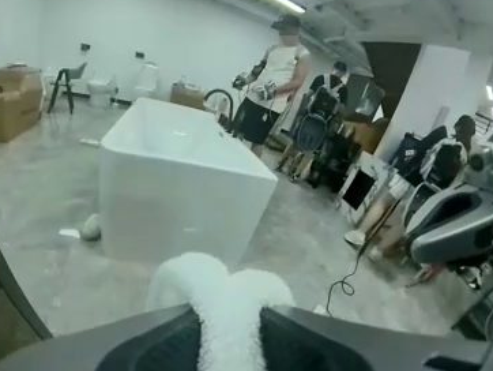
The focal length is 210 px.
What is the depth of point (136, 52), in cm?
314.8
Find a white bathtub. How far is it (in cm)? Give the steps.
Location: (180, 187)
Endpoints: (101, 178), (274, 184)
Span in the image = √((274 - 101)² + (184 - 178)²) = 173 px
True span ≈ 72.8 cm
Distance from the camera = focal length × true span / span in the image = 210 × 72.8 / 173 = 88.4 cm
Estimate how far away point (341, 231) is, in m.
2.150
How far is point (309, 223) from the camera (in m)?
1.971
